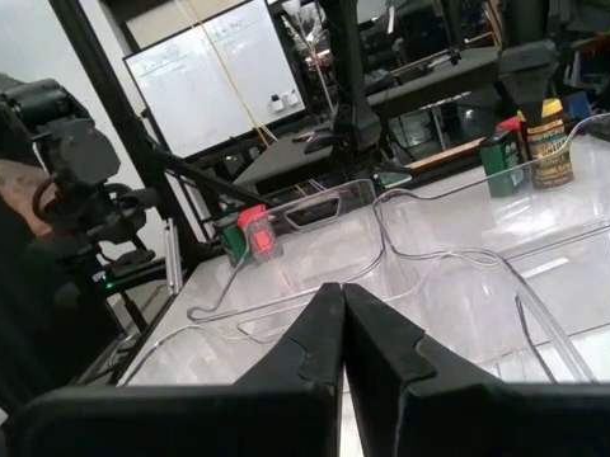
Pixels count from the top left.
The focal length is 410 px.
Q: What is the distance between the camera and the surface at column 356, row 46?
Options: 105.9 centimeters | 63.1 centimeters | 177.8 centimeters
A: 63.1 centimeters
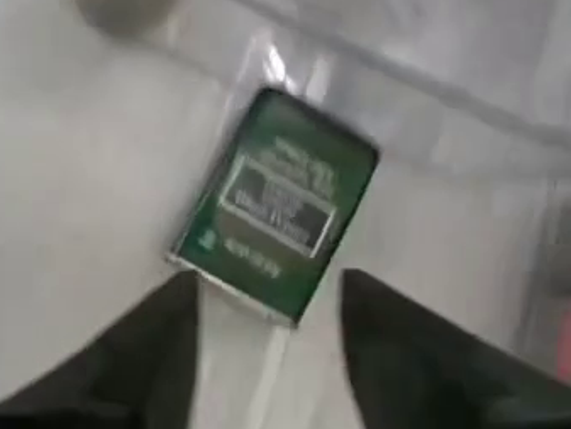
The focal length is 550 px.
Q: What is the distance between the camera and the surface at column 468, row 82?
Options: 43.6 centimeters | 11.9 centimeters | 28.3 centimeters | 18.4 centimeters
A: 28.3 centimeters
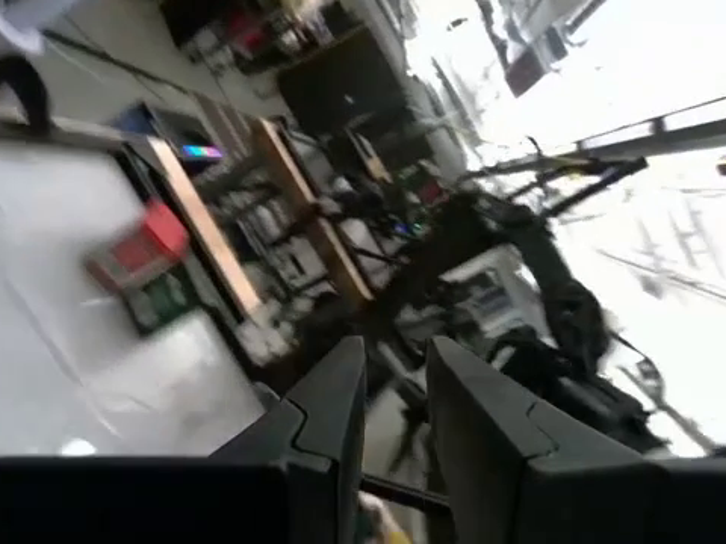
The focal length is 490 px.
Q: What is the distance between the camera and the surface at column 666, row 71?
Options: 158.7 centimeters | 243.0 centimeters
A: 243.0 centimeters
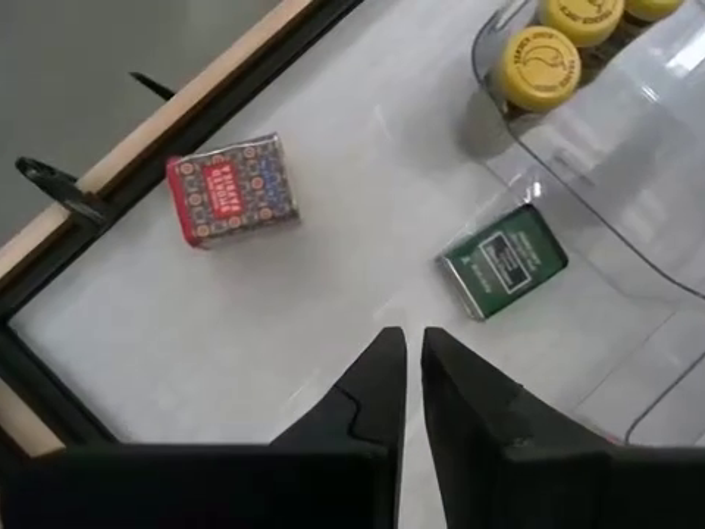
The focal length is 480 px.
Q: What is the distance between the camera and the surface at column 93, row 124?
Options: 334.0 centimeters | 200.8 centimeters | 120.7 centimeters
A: 120.7 centimeters
